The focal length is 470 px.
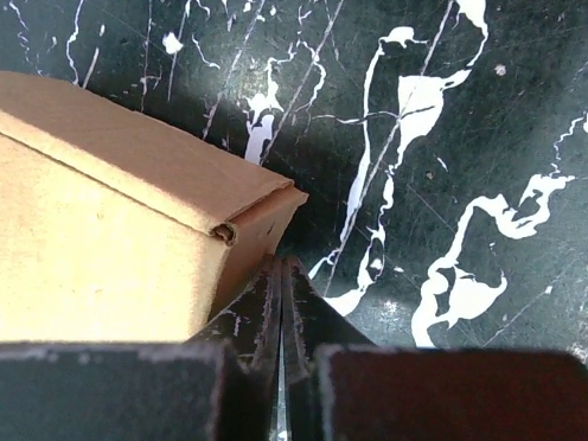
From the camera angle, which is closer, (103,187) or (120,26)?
(103,187)

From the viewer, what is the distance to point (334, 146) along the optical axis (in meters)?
0.14

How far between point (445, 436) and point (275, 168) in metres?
0.12

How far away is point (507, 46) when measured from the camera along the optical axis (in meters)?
0.12

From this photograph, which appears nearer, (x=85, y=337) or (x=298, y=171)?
(x=85, y=337)

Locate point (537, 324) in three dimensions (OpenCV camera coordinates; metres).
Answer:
(0.075, 0.032, 0.143)

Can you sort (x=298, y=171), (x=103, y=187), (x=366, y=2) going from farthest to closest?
1. (x=298, y=171)
2. (x=366, y=2)
3. (x=103, y=187)

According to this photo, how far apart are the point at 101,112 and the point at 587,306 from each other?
0.16 metres

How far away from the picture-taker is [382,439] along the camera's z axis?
38 millimetres

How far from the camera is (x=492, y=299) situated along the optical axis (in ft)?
0.47

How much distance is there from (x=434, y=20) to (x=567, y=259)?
0.256ft

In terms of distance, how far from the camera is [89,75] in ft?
0.52

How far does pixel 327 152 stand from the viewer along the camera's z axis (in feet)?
0.47

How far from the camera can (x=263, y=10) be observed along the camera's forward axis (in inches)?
5.36

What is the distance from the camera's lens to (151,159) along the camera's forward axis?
0.382 ft

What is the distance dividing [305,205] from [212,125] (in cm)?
4.0

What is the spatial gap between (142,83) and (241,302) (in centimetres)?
9.2

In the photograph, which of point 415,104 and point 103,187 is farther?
point 415,104

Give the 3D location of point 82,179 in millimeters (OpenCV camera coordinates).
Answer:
(-50, -10, 109)

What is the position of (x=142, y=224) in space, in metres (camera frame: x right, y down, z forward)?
(-0.035, 0.001, 0.107)

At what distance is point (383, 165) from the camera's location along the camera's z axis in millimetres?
141

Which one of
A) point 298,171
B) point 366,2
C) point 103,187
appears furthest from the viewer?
point 298,171

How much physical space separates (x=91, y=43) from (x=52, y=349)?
14.8 centimetres
